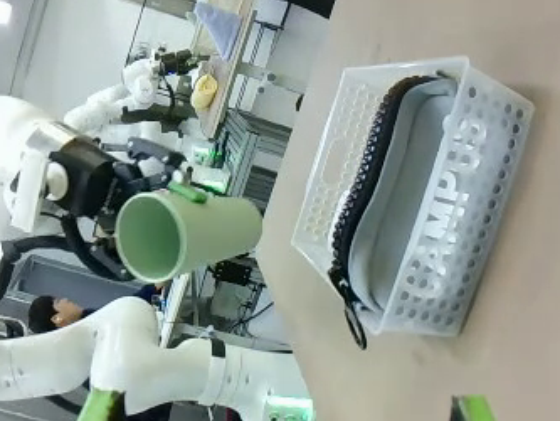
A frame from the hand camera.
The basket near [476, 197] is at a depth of 427mm.
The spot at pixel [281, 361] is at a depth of 1017mm.
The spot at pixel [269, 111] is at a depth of 2746mm.
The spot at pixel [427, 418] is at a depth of 462mm.
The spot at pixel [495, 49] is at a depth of 509mm.
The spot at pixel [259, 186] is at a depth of 2269mm.
